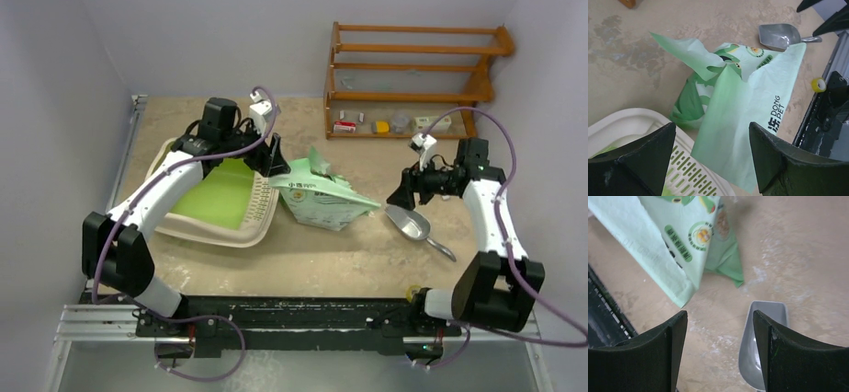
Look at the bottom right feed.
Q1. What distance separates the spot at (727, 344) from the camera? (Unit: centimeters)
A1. 30.5

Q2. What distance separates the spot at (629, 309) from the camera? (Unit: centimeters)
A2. 37.7

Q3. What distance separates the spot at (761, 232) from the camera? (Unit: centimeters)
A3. 29.3

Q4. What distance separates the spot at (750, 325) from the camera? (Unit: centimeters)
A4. 27.6

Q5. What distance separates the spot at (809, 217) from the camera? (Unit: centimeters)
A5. 27.0

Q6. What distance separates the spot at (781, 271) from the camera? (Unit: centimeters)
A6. 28.1

